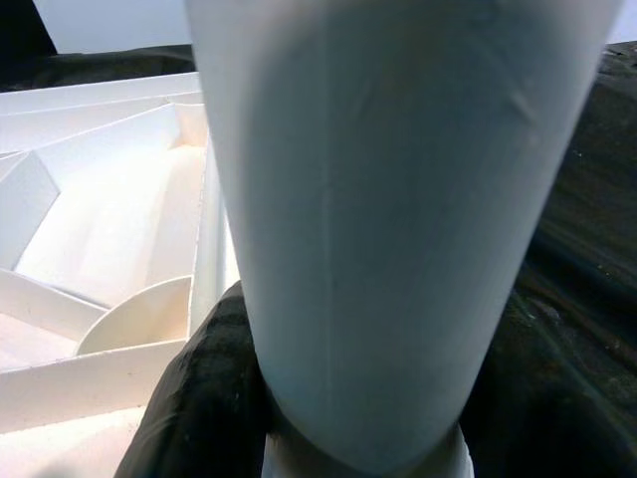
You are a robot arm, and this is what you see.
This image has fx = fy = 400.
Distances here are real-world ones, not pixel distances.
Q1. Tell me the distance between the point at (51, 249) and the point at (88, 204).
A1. 4.2 cm

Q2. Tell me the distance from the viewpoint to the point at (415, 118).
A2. 4.5 cm

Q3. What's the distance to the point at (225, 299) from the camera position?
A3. 7.6 cm

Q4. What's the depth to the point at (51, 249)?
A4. 22.0 cm

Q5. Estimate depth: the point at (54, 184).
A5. 26.7 cm

